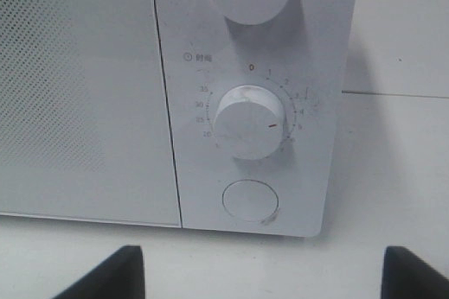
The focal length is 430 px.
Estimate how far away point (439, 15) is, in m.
0.766
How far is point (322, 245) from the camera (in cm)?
30.6
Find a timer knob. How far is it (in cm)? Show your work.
Position in the image: (249, 122)
Edge pixels: (249, 85), (249, 159)
Span in the image = 159 - 85 = 74 px
Real span ≈ 3.9 cm
Distance from the camera = focal length * real span / span in the image = 430 * 3.9 / 74 = 22.7 cm
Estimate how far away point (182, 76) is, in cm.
22.8
